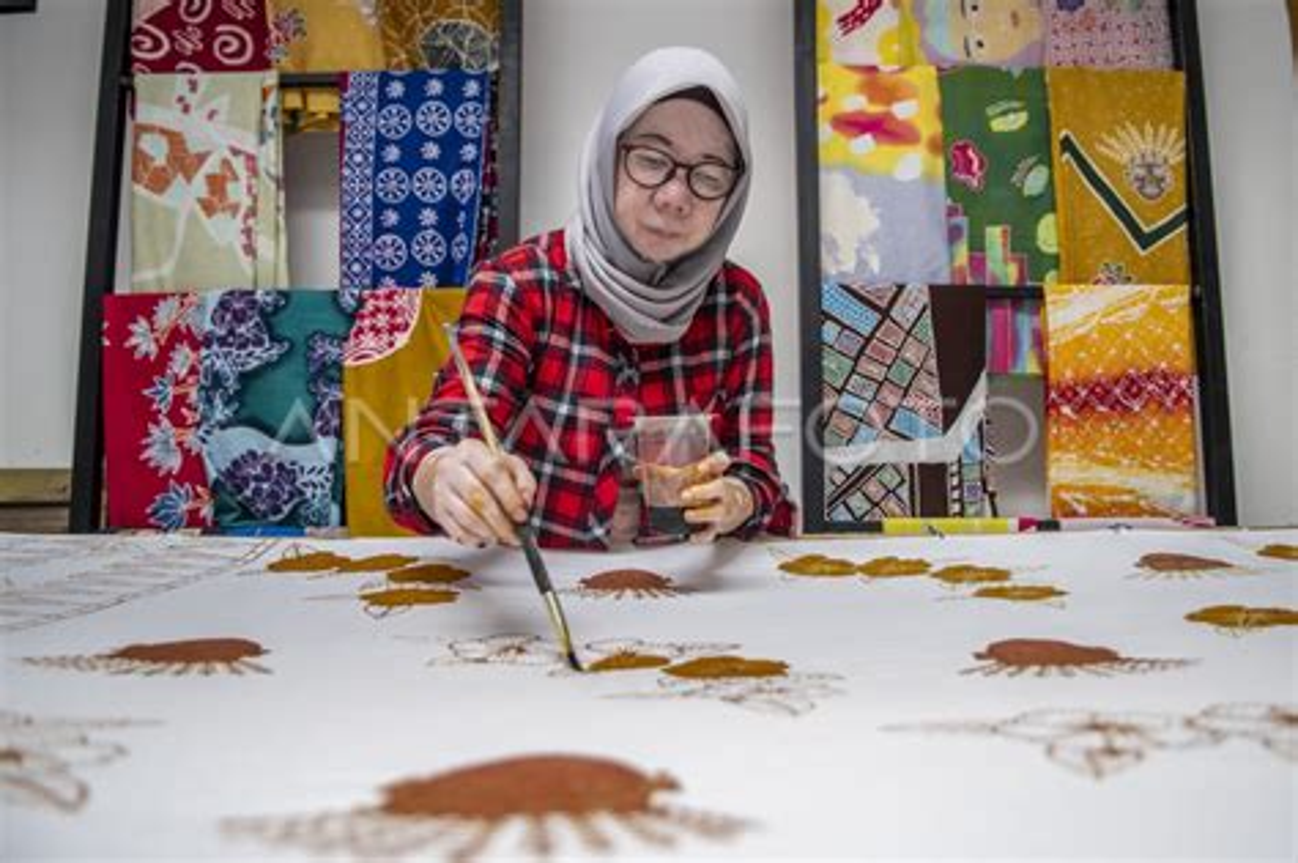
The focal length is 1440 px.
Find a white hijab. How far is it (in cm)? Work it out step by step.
Pixel: (595, 223)
Opposite edges: (631, 341), (675, 47)
Size in pixels = sqrt((675 - 631)**2 + (341 - 47)**2) = 297 px
Actual size ~ 33.0 cm
Depth = focal length * actual size / size in pixels = 1440 * 33.0 / 297 = 160.0 cm
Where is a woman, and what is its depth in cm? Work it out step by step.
Pixel: (612, 338)
Opposite edges: (513, 541), (732, 80)
Size in pixels = sqrt((732 - 513)**2 + (541 - 80)**2) = 510 px
Actual size ~ 56.5 cm
Depth = focal length * actual size / size in pixels = 1440 * 56.5 / 510 = 159.5 cm
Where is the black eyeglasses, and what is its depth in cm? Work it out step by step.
Pixel: (666, 168)
Opposite edges: (622, 160), (737, 182)
Size in pixels = sqrt((737 - 622)**2 + (182 - 160)**2) = 117 px
Actual size ~ 12.8 cm
Depth = focal length * actual size / size in pixels = 1440 * 12.8 / 117 = 157.5 cm
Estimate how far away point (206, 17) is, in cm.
230.8
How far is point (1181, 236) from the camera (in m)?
2.32
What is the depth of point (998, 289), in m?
2.26
